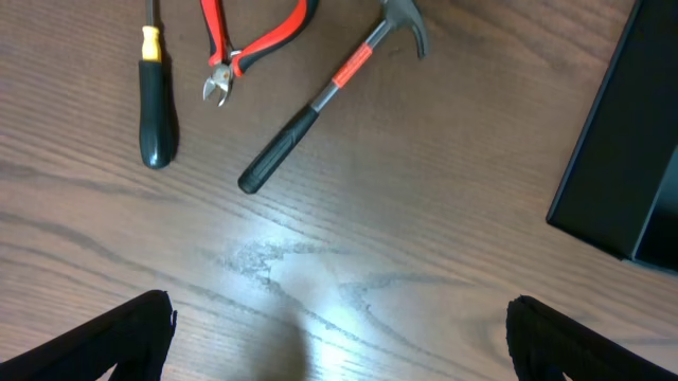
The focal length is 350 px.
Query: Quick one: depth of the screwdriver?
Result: about 24.5 cm
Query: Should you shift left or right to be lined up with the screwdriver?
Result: left
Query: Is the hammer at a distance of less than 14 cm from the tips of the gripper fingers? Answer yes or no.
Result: no
